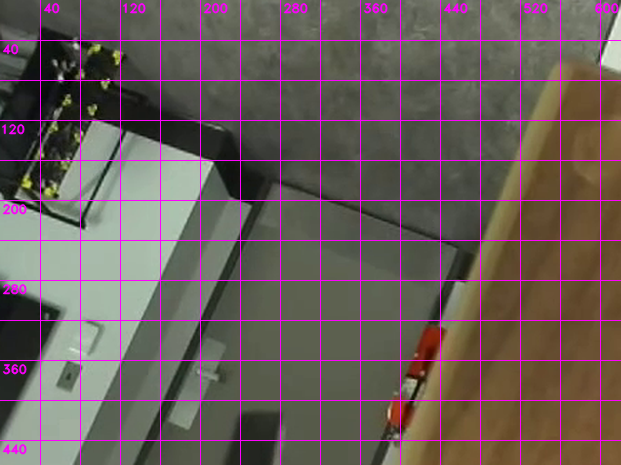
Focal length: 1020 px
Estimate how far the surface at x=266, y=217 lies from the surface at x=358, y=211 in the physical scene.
36 centimeters
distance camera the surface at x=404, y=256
400 centimeters
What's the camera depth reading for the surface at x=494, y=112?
281 centimeters
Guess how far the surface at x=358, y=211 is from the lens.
406 centimeters
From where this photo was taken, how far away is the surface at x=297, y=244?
400 centimeters
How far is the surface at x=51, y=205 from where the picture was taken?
350 centimeters
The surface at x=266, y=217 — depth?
403 centimeters
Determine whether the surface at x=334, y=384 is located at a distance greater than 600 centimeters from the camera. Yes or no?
No
